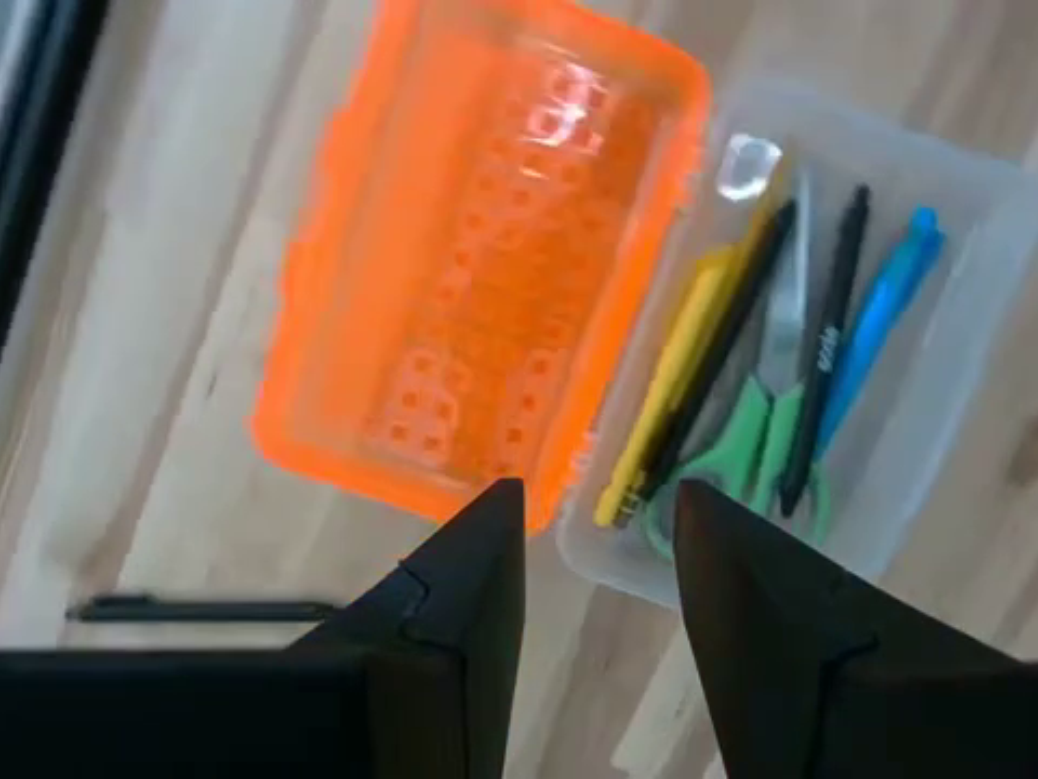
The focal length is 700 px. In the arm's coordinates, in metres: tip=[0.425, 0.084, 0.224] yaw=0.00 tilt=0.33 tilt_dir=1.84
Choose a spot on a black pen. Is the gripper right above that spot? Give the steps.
Black pen: pixel (827, 345)
Where the gripper would land: (613, 427)
Gap right in the image ≈ 0.089 m
Gap up in the image ≈ 0.034 m
Image right, in the arm's axes = (cos(yaw), sin(yaw)) = (cos(0.00), sin(0.00)) = (1.000, 0.000)
Image up, in the arm's axes = (-sin(yaw), cos(yaw)) = (0.000, 1.000)
Move = gap right × image right + gap up × image up = 0.089 × (1.000, 0.000) + 0.034 × (0.000, 1.000) = (0.089, 0.034) m
Goal = tip + move = (0.425, 0.084) + (0.089, 0.034) = (0.514, 0.118) m
Distance to move = √(0.089² + 0.034²) = 0.095 m
Lined up (within 0.02 m)? 0.095 ≥ 0.02, so no
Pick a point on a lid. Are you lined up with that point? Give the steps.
Lid: pixel (509, 152)
Where the gripper would land: (613, 427)
Gap right in the image ≈ -0.045 m
Gap up in the image ≈ 0.121 m
Image right, in the arm's axes = (cos(yaw), sin(yaw)) = (cos(0.00), sin(0.00)) = (1.000, 0.000)
Image up, in the arm's axes = (-sin(yaw), cos(yaw)) = (0.000, 1.000)
Move = gap right × image right + gap up × image up = -0.045 × (1.000, 0.000) + 0.121 × (0.000, 1.000) = (-0.045, 0.121) m
Goal = tip + move = (0.425, 0.084) + (-0.045, 0.121) = (0.380, 0.205) m
Distance to move = √((-0.045)² + 0.121²) = 0.129 m
Lined up (within 0.02 m)? 0.129 ≥ 0.02, so no
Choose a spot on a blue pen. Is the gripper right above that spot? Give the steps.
Blue pen: pixel (909, 267)
Where the gripper would land: (613, 427)
Gap right in the image ≈ 0.124 m
Gap up in the image ≈ 0.067 m
Image right, in the arm's axes = (cos(yaw), sin(yaw)) = (cos(0.00), sin(0.00)) = (1.000, 0.000)
Image up, in the arm's axes = (-sin(yaw), cos(yaw)) = (0.000, 1.000)
Move = gap right × image right + gap up × image up = 0.124 × (1.000, 0.000) + 0.067 × (0.000, 1.000) = (0.124, 0.067) m
Goal = tip + move = (0.425, 0.084) + (0.124, 0.067) = (0.549, 0.151) m
Distance to move = √(0.124² + 0.067²) = 0.141 m
Lined up (within 0.02 m)? 0.141 ≥ 0.02, so no
